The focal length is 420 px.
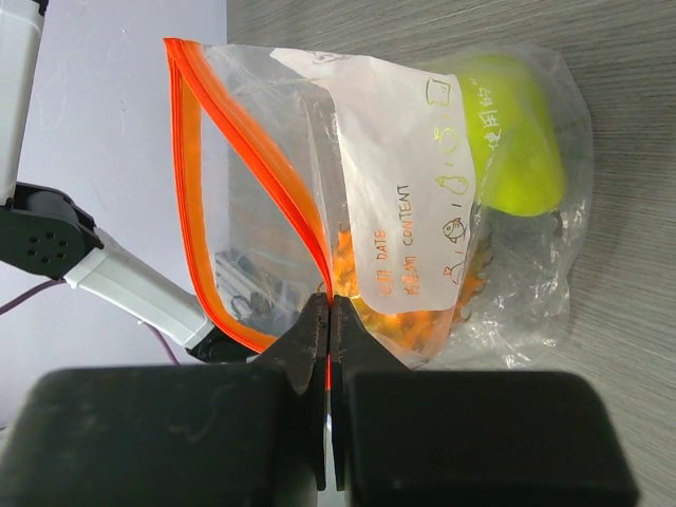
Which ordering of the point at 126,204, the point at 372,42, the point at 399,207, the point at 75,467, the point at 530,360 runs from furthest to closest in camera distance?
the point at 126,204 → the point at 372,42 → the point at 530,360 → the point at 399,207 → the point at 75,467

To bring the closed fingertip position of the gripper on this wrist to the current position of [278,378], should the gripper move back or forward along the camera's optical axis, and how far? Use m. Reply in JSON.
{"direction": "back", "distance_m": 0.107}

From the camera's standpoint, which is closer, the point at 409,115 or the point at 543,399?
the point at 543,399

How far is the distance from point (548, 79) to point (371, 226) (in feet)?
0.63

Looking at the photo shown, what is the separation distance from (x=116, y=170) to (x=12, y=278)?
253 millimetres

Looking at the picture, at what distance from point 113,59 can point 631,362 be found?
2.705 feet

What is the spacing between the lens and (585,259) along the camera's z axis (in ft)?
0.89

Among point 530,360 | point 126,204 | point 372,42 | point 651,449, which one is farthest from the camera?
point 126,204

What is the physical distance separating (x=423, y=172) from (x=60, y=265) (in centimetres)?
40.3

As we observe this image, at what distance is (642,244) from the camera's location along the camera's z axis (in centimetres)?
24.4

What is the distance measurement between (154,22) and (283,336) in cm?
80.9

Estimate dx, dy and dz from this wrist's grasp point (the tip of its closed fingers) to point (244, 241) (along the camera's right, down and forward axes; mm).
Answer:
(-175, -40, 625)

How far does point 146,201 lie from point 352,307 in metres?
0.77

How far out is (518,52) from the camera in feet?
0.94

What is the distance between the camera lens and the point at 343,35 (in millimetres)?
457

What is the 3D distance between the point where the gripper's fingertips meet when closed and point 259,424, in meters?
0.11

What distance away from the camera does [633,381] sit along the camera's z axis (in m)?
0.26

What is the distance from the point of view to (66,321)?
773mm

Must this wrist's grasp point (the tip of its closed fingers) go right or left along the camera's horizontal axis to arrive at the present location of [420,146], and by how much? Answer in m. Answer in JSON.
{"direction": "right", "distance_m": 0.035}

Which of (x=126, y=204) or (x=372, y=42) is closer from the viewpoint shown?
(x=372, y=42)

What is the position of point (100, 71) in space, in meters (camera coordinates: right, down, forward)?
(-0.405, -0.308, 0.694)

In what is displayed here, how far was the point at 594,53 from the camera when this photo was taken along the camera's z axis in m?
0.25

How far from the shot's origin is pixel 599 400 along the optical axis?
3.5cm

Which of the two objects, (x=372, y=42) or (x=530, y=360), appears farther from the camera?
(x=372, y=42)

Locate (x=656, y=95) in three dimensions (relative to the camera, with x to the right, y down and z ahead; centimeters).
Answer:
(17.8, -8.9, 23.0)

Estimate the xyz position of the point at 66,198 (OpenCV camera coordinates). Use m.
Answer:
(-0.307, -0.062, 0.459)

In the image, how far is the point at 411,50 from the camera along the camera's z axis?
37.8cm
